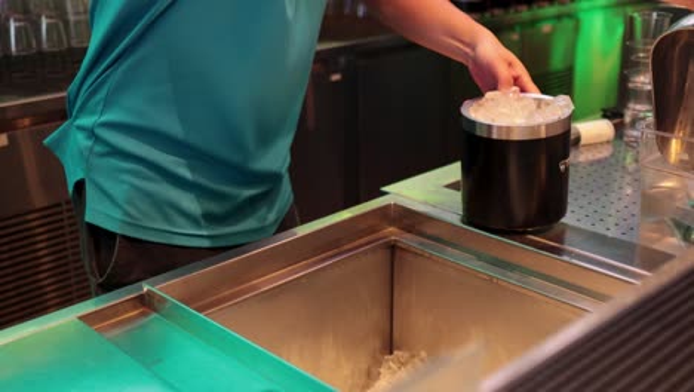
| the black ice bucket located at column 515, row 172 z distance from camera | 1.8 m. |
